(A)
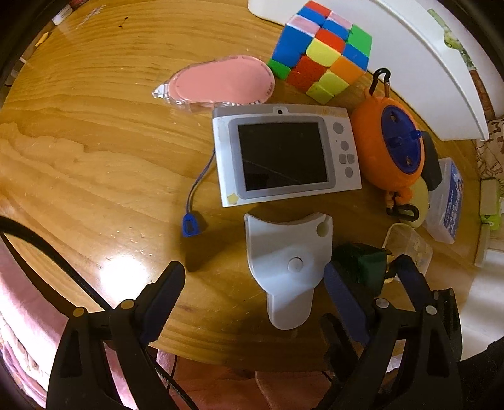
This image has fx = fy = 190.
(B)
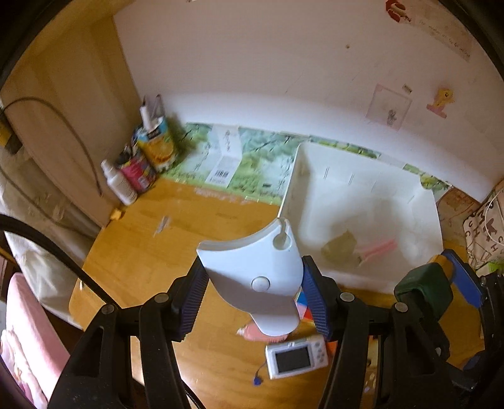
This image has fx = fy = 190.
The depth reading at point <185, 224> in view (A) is 4.6 inches.
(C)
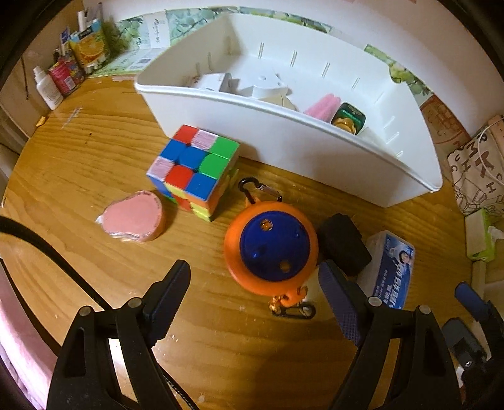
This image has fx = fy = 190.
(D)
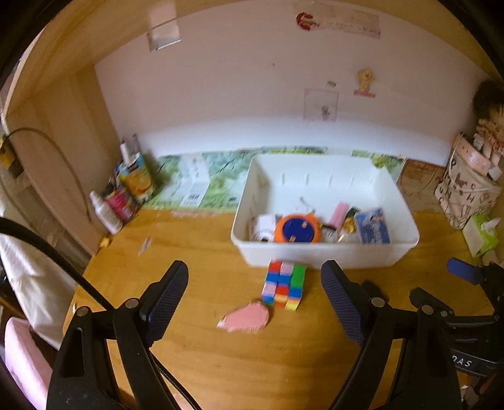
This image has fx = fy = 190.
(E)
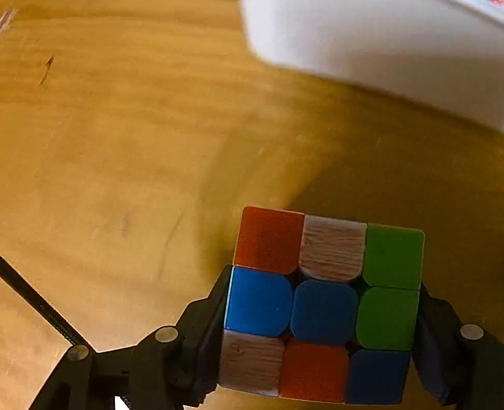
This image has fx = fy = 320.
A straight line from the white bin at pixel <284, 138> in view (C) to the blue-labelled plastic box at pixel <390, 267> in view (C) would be 6.1 inches long.
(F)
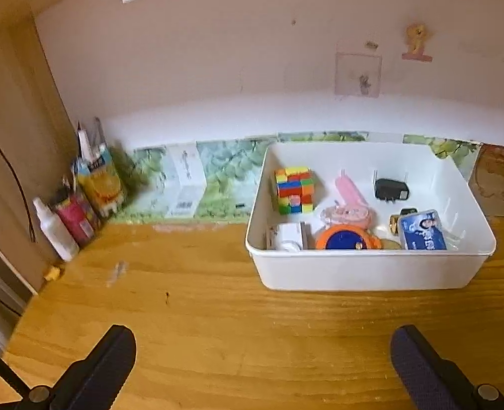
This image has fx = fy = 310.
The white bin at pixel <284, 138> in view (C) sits 5.8 inches from the camera.
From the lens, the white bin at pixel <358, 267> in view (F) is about 12.8 inches away.
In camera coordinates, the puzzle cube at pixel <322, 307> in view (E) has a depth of 3.2 inches.
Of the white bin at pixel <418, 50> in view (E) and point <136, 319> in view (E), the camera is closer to the white bin at pixel <418, 50> in view (E).
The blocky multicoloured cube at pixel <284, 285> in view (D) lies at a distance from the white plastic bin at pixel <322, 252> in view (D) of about 2.8 inches.
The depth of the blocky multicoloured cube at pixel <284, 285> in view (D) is 9.9 inches.
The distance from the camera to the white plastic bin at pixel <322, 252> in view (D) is 10.3 inches.
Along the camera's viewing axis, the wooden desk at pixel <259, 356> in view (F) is 12.6 inches out.
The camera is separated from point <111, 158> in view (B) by 13.8 inches.
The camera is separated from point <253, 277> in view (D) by 12.6 inches.
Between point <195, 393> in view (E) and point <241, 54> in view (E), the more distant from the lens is point <241, 54> in view (E).
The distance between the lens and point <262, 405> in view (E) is 5.0 inches.
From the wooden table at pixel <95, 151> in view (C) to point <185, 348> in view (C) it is 10.2 inches.
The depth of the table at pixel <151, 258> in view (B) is 13.3 inches.
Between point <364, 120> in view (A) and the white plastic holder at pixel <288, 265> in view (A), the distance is 4.2 inches.
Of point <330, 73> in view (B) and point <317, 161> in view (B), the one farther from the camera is point <317, 161> in view (B).
